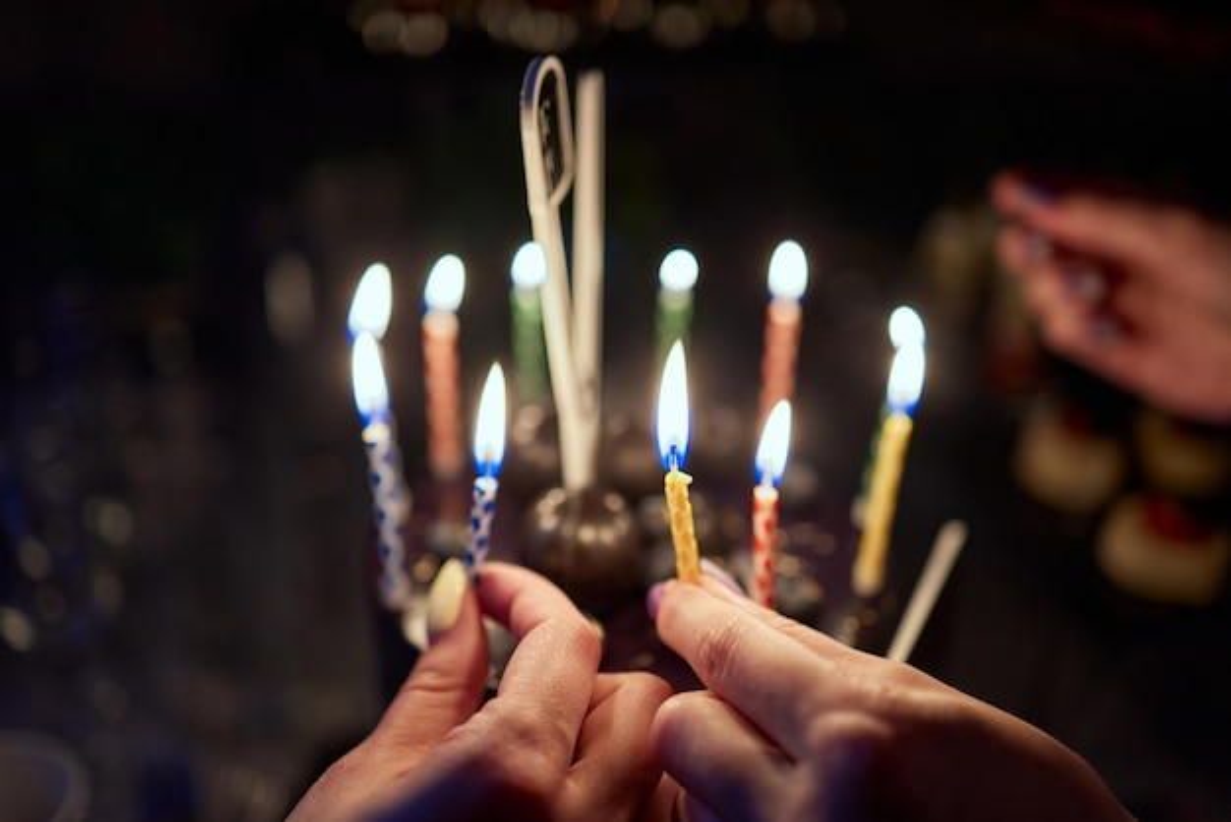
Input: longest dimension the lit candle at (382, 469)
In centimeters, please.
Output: 6.8 centimeters.
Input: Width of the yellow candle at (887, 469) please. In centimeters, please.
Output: 0.7 centimeters.
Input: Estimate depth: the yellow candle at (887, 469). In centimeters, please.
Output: 40.9 centimeters.
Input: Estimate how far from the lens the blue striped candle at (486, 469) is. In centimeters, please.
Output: 35.7 centimeters.
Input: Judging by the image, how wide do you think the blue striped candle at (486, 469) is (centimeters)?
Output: 0.5 centimeters.
